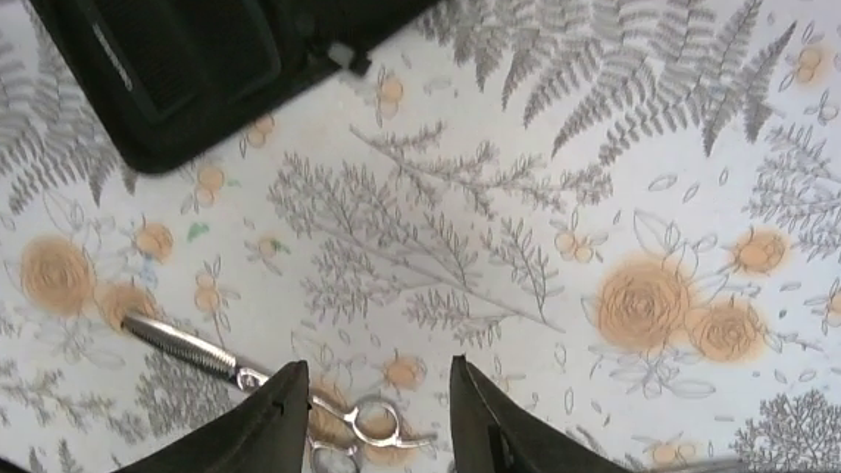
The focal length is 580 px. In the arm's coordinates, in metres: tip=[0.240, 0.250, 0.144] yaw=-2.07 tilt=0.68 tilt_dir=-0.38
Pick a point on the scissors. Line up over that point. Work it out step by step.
Scissors: pixel (169, 340)
Going straight down, the gripper lands at: (410, 284)
Offset right in the picture ≈ -0.122 m
Offset up in the picture ≈ -0.030 m
Picture right, in the arm's axes = (cos(yaw), sin(yaw)) = (cos(-2.07), sin(-2.07)) = (-0.479, -0.878)
Picture up, in the arm's axes = (-sin(yaw), cos(yaw)) = (0.878, -0.479)
Move = offset right × picture right + offset up × picture up = -0.122 × (-0.479, -0.878) + (-0.030) × (0.878, -0.479) = (0.032, 0.121) m
New position = tip + move = (0.240, 0.250) + (0.032, 0.121) = (0.272, 0.371) m
Distance to move = √(0.032² + 0.121²) = 0.125 m
Lined up already (within 0.02 m)? 0.125 ≥ 0.02, so no
